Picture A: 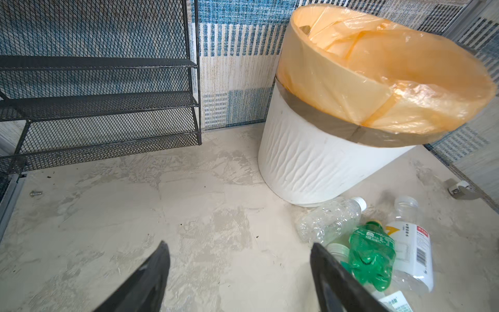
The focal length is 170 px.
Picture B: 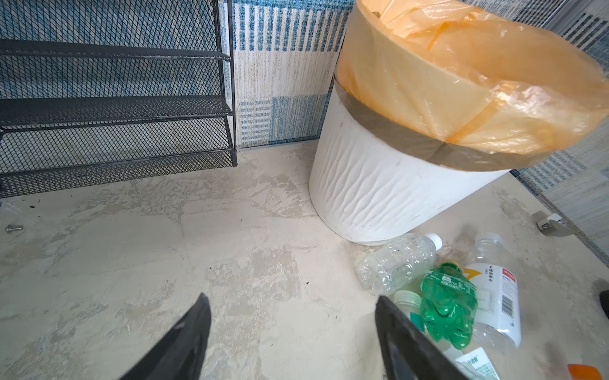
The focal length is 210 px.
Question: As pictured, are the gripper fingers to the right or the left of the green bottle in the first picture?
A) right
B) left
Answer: B

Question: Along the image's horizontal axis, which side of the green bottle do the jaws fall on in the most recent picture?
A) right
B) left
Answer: B

